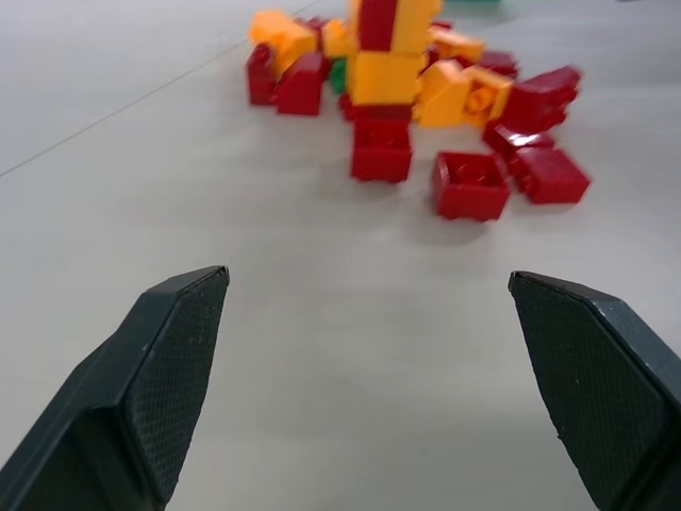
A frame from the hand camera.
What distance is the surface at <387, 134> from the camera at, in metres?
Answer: 0.230 m.
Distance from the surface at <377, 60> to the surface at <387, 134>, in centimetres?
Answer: 4.3 cm.
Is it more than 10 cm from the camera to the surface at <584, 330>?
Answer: Nope.
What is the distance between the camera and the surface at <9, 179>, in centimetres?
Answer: 23.0 cm.
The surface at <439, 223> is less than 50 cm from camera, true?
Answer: Yep.
